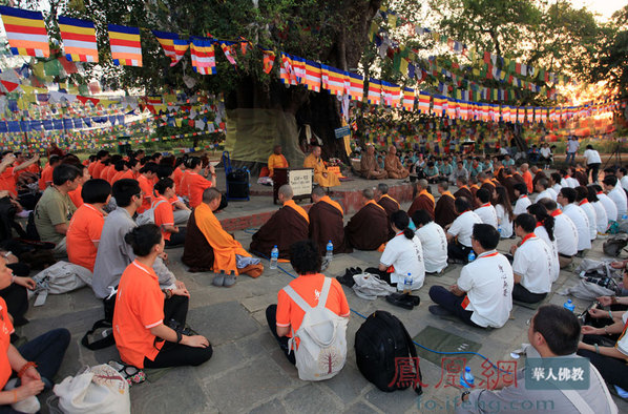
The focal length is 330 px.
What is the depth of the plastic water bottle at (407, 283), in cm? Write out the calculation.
Edge pixels: (409, 272), (406, 294)
Physical size across the line of sight ≈ 28.0 cm
Size in pixels = sqrt((409 - 406)^2 + (294 - 272)^2) = 22 px
Distance from the camera = focal length * physical size / size in pixels = 330 * 28.0 / 22 = 420.0 cm
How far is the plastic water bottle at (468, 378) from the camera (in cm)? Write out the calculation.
Edge pixels: (467, 366), (467, 387)
Physical size across the line of sight ≈ 18.1 cm
Size in pixels = 387 - 366 = 21 px
Distance from the camera = focal length * physical size / size in pixels = 330 * 18.1 / 21 = 284.4 cm
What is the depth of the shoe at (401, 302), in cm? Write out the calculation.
Edge pixels: (387, 295), (418, 305)
Physical size across the line of sight ≈ 40.5 cm
Size in pixels = sqrt((418 - 387)^2 + (305 - 295)^2) = 33 px
Distance from the camera = focal length * physical size / size in pixels = 330 * 40.5 / 33 = 405.0 cm
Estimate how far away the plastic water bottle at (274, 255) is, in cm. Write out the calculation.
Edge pixels: (275, 245), (273, 269)
Physical size across the line of sight ≈ 38.9 cm
Size in pixels = sqrt((275 - 273)^2 + (269 - 245)^2) = 24 px
Distance from the camera = focal length * physical size / size in pixels = 330 * 38.9 / 24 = 534.9 cm
